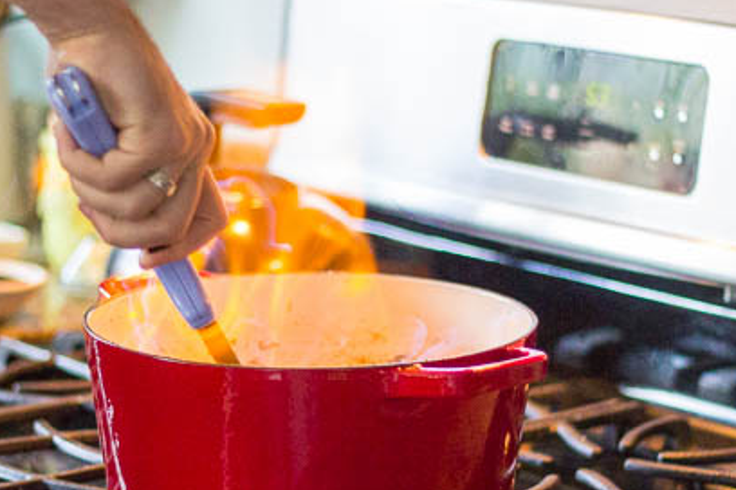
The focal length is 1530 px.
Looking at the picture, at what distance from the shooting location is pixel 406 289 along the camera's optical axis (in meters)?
0.95

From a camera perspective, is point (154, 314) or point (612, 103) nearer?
point (154, 314)

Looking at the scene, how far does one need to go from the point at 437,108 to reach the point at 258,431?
0.60 m

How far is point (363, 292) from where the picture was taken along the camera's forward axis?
95 centimetres

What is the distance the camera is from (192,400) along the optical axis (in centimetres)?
75

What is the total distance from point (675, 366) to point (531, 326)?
39 cm

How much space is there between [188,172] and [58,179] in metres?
0.78

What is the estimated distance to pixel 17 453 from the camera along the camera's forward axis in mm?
1018

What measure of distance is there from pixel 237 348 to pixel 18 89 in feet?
3.10

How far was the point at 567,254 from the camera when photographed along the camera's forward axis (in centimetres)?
123

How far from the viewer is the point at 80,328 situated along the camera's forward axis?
4.50 ft

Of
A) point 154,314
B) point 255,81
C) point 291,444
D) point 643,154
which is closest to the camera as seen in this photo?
point 291,444

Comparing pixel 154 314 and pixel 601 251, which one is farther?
pixel 601 251

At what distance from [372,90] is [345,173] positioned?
79 mm

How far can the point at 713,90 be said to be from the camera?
3.68 feet

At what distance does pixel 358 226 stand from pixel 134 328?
1.58ft

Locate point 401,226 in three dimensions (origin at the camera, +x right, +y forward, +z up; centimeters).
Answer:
(3, 135, 2)

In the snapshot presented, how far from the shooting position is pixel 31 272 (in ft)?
4.81

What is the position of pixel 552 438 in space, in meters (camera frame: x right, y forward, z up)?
(0.13, 1.09, -0.14)

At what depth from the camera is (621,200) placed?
3.87ft

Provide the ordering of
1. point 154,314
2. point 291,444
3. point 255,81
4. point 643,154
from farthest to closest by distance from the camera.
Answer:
point 255,81 > point 643,154 > point 154,314 > point 291,444

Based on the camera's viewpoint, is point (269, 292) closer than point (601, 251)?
Yes

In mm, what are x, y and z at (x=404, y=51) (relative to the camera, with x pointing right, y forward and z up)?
(32, 1324, 166)
